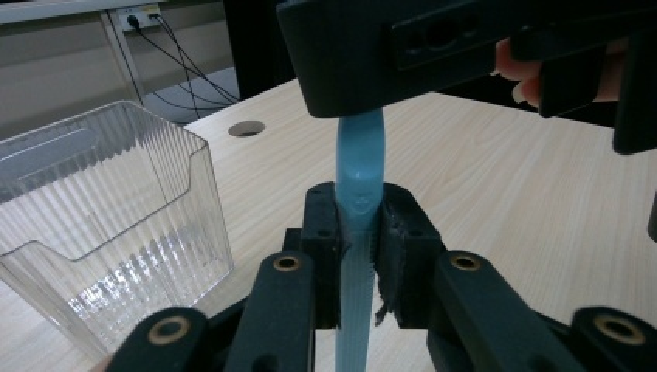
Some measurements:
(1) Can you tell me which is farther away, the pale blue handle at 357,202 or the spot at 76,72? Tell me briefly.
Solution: The spot at 76,72 is more distant.
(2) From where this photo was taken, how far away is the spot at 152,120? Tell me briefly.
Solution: I'd estimate 22 centimetres.
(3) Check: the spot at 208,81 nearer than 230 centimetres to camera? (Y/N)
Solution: Y
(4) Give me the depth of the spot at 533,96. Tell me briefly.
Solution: Estimated at 14 centimetres.
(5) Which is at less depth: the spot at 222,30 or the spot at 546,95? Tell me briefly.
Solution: the spot at 546,95
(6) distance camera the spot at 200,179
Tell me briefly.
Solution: The spot at 200,179 sits about 20 centimetres away.
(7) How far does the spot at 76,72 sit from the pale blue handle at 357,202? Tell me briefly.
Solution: It comes to 161 centimetres.
